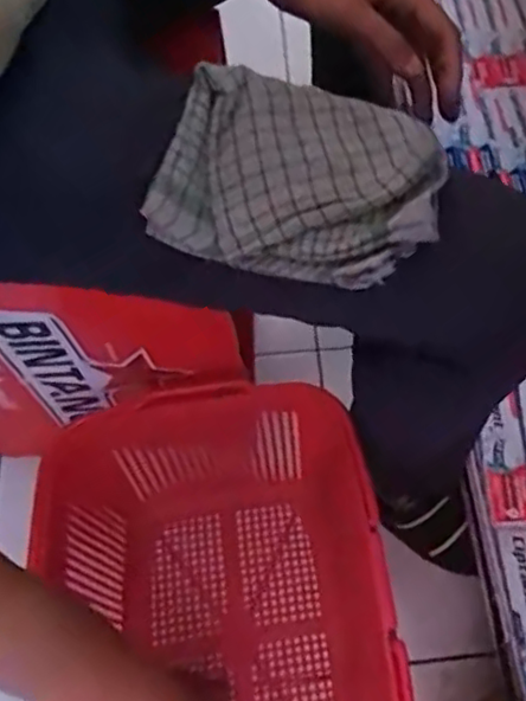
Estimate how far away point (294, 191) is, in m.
0.353
